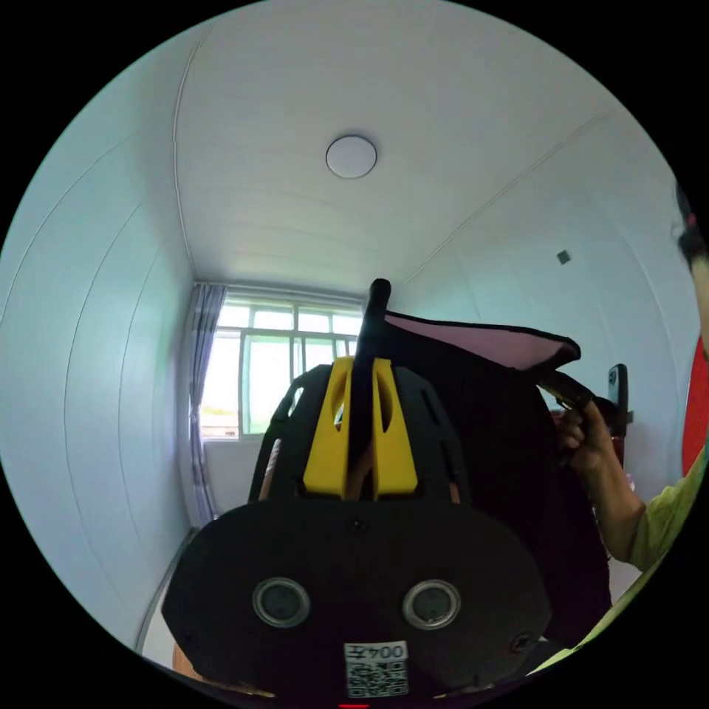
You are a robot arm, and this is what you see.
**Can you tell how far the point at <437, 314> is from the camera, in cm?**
263.5 cm

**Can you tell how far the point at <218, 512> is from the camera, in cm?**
175.8 cm

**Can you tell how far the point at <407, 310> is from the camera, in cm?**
310.6 cm

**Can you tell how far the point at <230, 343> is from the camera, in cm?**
251.8 cm

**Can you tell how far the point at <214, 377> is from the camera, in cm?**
230.8 cm

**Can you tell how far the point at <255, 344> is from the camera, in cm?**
269.4 cm

